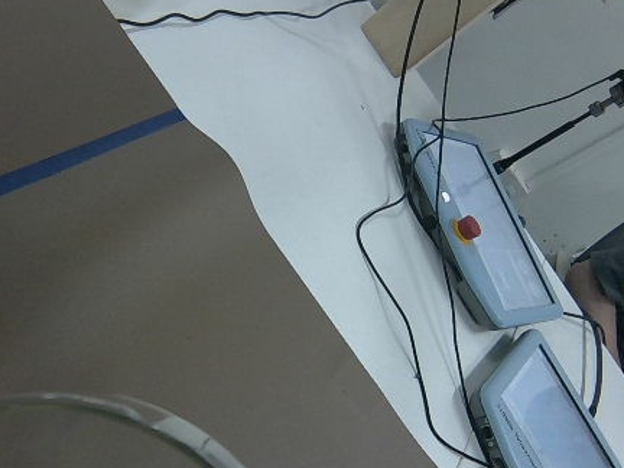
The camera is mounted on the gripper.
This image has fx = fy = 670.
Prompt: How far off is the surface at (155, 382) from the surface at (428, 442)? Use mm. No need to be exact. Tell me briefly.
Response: Close to 406 mm.

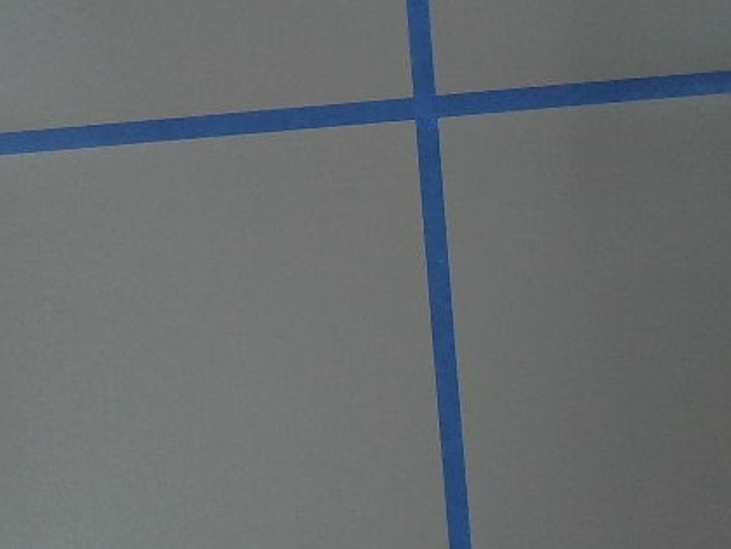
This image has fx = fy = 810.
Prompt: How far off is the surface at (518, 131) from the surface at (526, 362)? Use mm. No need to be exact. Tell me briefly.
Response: Close to 103 mm.

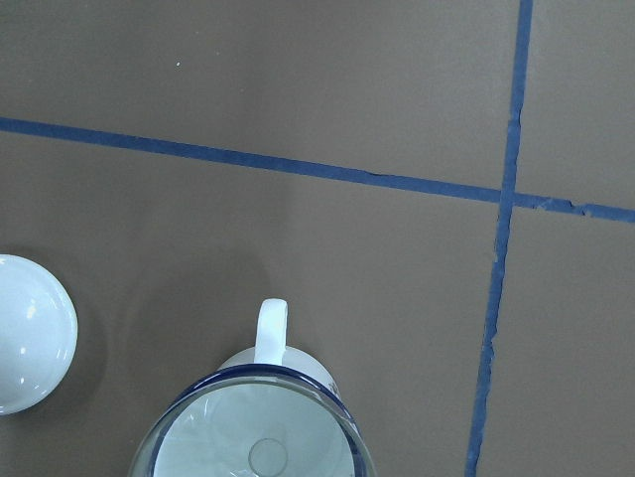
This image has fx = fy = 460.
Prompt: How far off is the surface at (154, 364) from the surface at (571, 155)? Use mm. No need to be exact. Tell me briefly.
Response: Close to 336 mm.

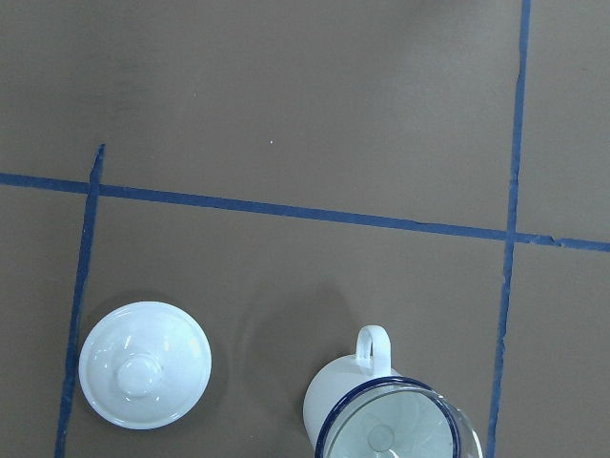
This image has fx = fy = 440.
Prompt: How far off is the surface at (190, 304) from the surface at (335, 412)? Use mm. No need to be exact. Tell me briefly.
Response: Close to 161 mm.

